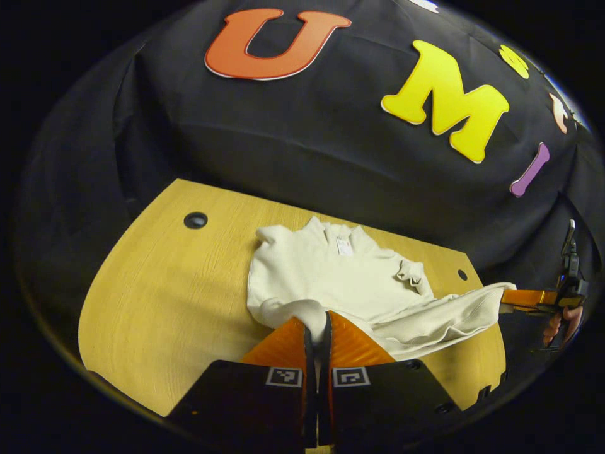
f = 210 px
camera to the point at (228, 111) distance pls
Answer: about 37.4 cm
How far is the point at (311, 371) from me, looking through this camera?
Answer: about 6.8 cm
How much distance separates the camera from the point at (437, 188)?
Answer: about 46.8 cm
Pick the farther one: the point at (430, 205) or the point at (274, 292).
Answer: the point at (430, 205)
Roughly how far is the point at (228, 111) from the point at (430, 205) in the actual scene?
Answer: about 62.4 cm
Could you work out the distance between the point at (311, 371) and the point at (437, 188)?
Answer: about 58.5 cm
